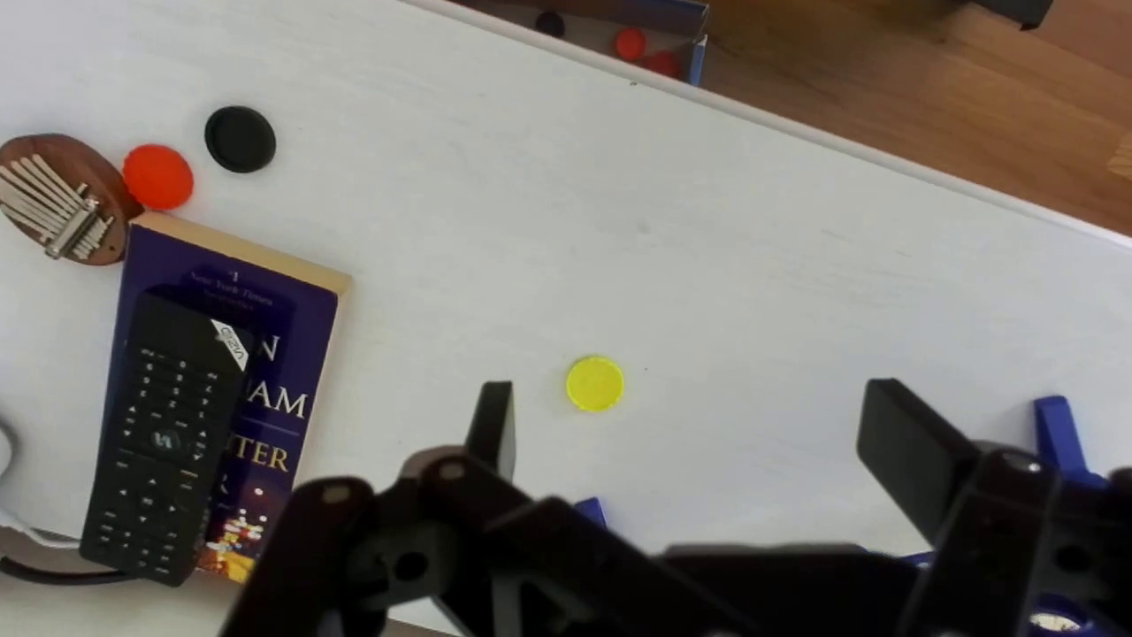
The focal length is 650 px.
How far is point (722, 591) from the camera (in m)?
0.085
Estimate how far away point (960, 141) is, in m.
0.920
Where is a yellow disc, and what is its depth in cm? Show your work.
Pixel: (594, 383)
Edges: (564, 383), (623, 383)
Apparent size = 623 - 564 = 59 px
Real size ≈ 3.3 cm
Distance from the camera = focal length * real size / apparent size = 650 * 3.3 / 59 = 36.4 cm
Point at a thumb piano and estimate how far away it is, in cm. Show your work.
Pixel: (67, 200)
Edges: (28, 238), (102, 156)
Apparent size = sqrt((102 - 28)^2 + (238 - 156)^2) = 110 px
Real size ≈ 5.5 cm
Distance from the camera = focal length * real size / apparent size = 650 * 5.5 / 110 = 32.5 cm
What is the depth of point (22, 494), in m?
0.384
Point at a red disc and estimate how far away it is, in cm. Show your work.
Pixel: (157, 176)
Edges: (123, 177), (193, 177)
Apparent size = 193 - 123 = 70 px
Real size ≈ 3.3 cm
Distance from the camera = focal length * real size / apparent size = 650 * 3.3 / 70 = 30.6 cm
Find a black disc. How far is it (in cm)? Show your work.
Pixel: (240, 139)
Edges: (204, 139), (275, 139)
Apparent size = 275 - 204 = 71 px
Real size ≈ 3.3 cm
Distance from the camera = focal length * real size / apparent size = 650 * 3.3 / 71 = 30.2 cm
